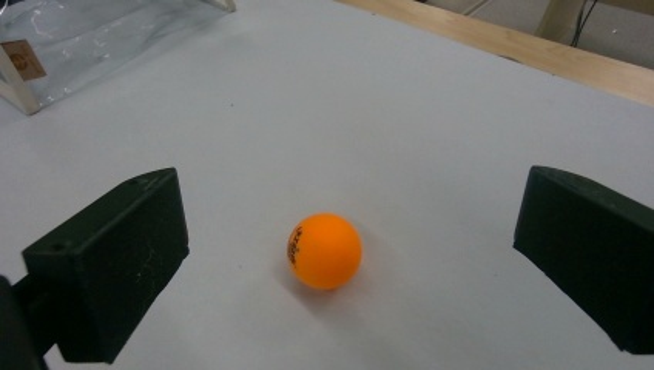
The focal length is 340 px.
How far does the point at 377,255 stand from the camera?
201mm

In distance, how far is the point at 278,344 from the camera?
172mm

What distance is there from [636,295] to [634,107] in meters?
0.30

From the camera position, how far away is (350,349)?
170 millimetres

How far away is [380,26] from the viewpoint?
37.5 centimetres

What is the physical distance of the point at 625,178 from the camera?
22.9 cm

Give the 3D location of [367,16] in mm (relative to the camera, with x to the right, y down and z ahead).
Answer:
(49, -199, 393)

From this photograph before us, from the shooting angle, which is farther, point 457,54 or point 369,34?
point 369,34

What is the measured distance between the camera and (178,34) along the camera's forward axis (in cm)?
38.0

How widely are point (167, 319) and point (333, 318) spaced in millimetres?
91

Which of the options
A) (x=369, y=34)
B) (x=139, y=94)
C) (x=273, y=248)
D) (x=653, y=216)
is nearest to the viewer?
(x=653, y=216)

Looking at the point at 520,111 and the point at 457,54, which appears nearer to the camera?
the point at 520,111

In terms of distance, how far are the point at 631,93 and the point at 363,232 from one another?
1.032 ft

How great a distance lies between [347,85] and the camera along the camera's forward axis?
310 mm

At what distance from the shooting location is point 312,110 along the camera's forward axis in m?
0.29

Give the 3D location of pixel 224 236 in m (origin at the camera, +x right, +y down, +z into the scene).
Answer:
(-0.065, 0.033, 0.213)

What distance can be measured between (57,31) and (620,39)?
5.198ft
